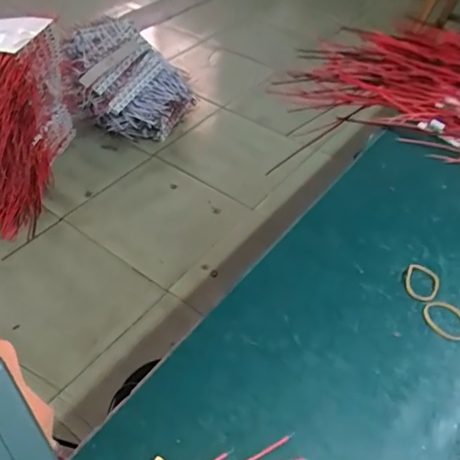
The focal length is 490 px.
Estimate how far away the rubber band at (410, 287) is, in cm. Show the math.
Edges: (421, 265), (421, 301)
Actual size ~ 2.8 cm
Apparent size = 301 - 265 = 36 px
Distance = focal length * actual size / apparent size = 490 * 2.8 / 36 = 38.1 cm
